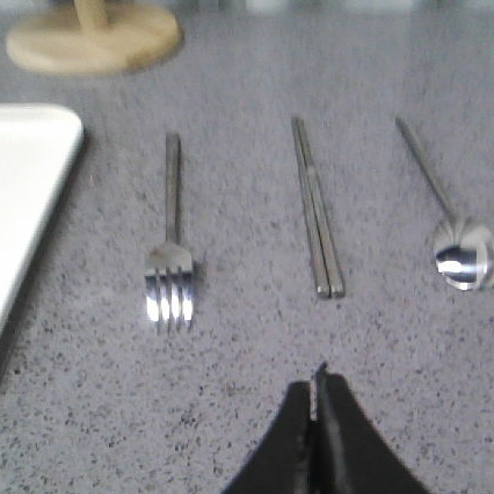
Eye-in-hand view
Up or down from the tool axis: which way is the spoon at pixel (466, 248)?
Down.
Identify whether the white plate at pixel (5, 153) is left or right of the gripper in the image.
Left.
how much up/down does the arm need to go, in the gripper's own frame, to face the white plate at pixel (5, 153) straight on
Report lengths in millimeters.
Up 6mm.
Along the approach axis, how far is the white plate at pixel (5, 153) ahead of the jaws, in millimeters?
282mm.
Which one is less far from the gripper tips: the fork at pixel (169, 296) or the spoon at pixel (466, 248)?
The fork.
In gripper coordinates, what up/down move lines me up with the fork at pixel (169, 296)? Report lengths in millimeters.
Down 46mm.
